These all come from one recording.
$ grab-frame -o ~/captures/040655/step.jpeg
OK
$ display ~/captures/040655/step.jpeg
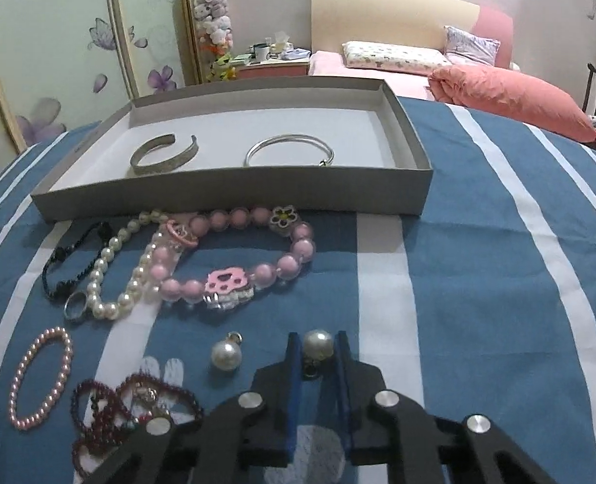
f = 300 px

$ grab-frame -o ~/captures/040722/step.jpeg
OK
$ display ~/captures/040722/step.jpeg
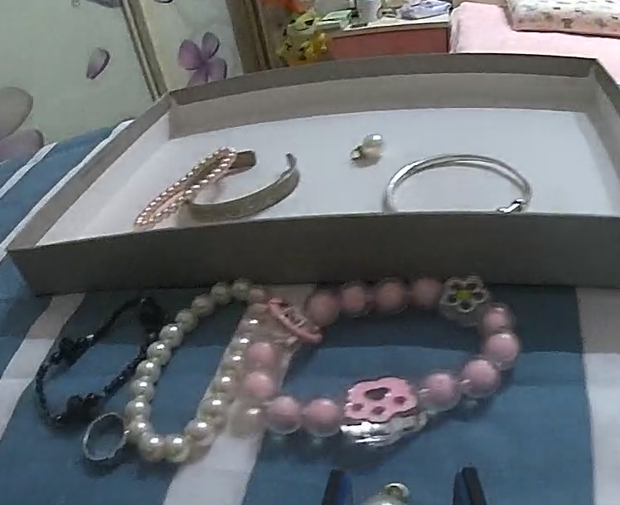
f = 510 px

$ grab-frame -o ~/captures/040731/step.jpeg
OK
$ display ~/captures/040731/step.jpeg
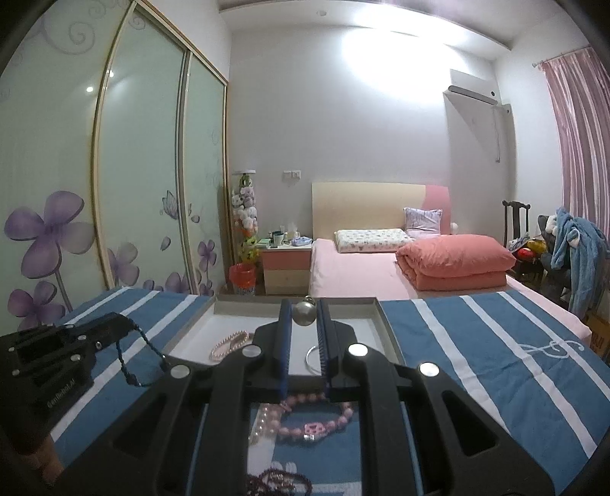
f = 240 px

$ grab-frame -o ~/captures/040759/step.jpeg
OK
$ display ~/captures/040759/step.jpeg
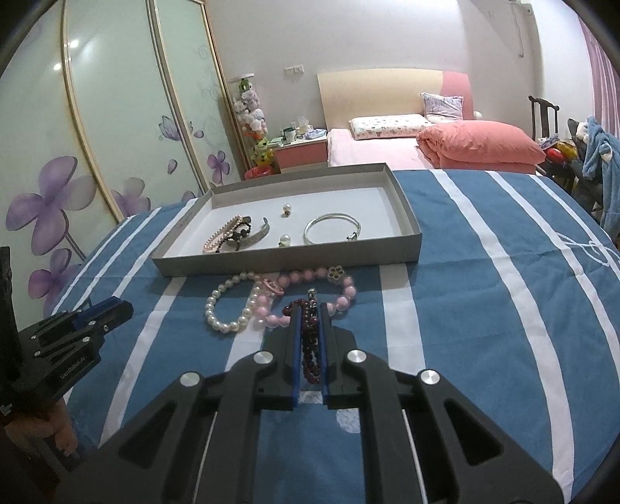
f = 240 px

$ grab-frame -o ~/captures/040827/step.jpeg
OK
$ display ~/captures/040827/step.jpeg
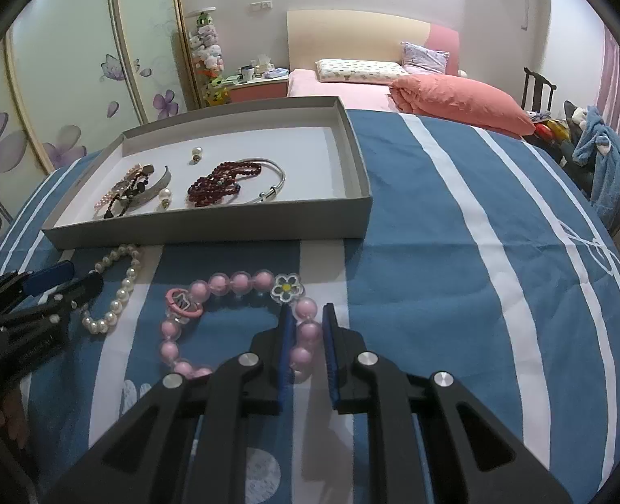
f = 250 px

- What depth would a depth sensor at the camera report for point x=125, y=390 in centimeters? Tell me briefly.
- Point x=125, y=390 has a depth from the camera of 10.0 cm.
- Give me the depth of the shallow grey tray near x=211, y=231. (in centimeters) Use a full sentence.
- From the lens, the shallow grey tray near x=211, y=231 is about 15.2 cm away.
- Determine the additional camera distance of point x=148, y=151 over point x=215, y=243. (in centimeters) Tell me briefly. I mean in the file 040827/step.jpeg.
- The extra depth of point x=148, y=151 over point x=215, y=243 is 11.2 cm.
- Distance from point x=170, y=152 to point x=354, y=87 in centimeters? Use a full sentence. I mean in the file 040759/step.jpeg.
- The direct distance between point x=354, y=87 and point x=170, y=152 works out to 160.9 cm.
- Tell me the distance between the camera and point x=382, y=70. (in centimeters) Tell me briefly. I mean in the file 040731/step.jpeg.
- The camera depth at point x=382, y=70 is 194.2 cm.
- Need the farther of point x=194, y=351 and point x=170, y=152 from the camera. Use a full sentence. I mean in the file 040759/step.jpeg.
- Out of point x=194, y=351 and point x=170, y=152, the one further from the camera is point x=170, y=152.
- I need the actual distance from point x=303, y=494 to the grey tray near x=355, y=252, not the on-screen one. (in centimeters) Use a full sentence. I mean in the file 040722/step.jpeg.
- Point x=303, y=494 and the grey tray near x=355, y=252 sit about 9.1 cm from each other.
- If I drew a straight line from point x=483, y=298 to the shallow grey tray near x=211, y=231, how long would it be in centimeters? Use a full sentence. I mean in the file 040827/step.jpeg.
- The vector from point x=483, y=298 to the shallow grey tray near x=211, y=231 has a length of 18.2 cm.
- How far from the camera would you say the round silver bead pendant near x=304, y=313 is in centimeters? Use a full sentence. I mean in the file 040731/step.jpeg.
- The camera sees the round silver bead pendant near x=304, y=313 at a depth of 11.9 cm.
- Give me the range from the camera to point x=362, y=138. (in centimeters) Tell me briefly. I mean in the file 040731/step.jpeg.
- The camera's distance to point x=362, y=138 comes out to 215.7 cm.
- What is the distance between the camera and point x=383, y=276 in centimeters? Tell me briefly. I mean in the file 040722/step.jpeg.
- The camera depth at point x=383, y=276 is 19.6 cm.
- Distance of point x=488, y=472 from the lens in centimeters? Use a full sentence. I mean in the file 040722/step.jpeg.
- The estimated depth of point x=488, y=472 from the camera is 12.7 cm.
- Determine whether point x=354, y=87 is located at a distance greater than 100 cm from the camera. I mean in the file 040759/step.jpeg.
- Yes
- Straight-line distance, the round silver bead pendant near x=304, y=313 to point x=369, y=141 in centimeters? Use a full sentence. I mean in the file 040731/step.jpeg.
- A string stretched from the round silver bead pendant near x=304, y=313 to point x=369, y=141 would measure 243.0 cm.
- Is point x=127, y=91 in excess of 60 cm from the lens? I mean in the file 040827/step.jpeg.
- Yes
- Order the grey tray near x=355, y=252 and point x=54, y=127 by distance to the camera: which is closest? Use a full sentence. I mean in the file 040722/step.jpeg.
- Between the grey tray near x=355, y=252 and point x=54, y=127, the one that comes first in depth is the grey tray near x=355, y=252.
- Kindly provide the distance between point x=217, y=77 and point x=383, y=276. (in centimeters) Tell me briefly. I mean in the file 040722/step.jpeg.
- The distance separating point x=217, y=77 and point x=383, y=276 is roughly 195.7 cm.
